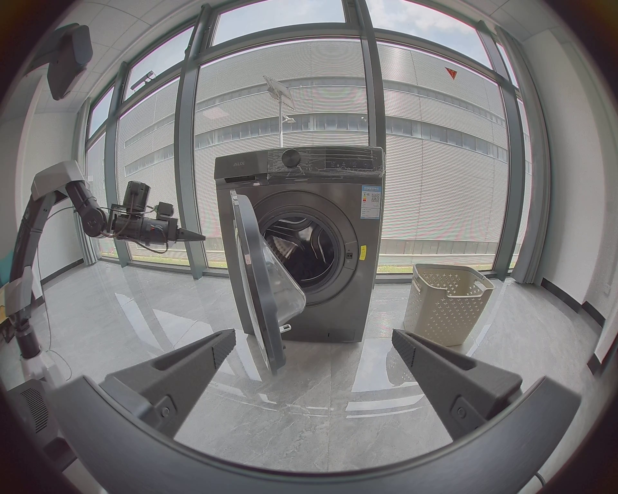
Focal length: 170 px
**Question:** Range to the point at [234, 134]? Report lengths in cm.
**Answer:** It's 108.1cm away.

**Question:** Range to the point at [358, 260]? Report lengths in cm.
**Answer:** It's 58.7cm away.

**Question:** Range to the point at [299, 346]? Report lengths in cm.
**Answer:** It's 73.0cm away.

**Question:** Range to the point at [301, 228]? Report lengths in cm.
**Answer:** It's 58.7cm away.

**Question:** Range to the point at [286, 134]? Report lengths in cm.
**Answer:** It's 105.5cm away.

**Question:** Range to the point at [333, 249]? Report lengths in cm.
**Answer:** It's 59.1cm away.

